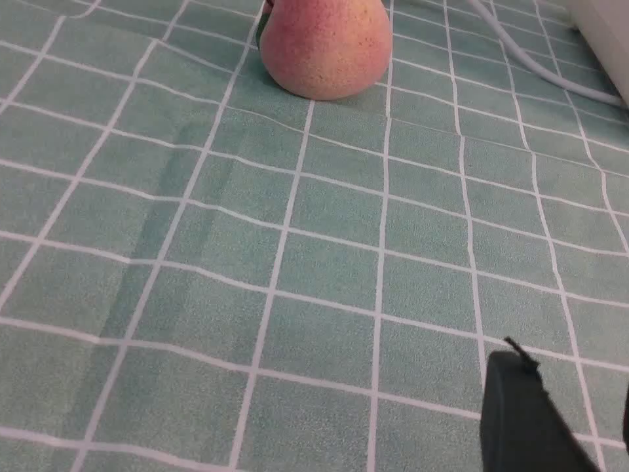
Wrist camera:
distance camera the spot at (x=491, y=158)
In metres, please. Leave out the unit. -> 0.356
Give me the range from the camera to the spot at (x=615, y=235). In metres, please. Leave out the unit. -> 0.341
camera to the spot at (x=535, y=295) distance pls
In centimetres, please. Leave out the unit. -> 28.3
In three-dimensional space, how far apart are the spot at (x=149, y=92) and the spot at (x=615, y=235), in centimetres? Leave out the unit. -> 27.0
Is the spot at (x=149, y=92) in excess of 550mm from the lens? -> no
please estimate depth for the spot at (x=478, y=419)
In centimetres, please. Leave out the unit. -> 22.2
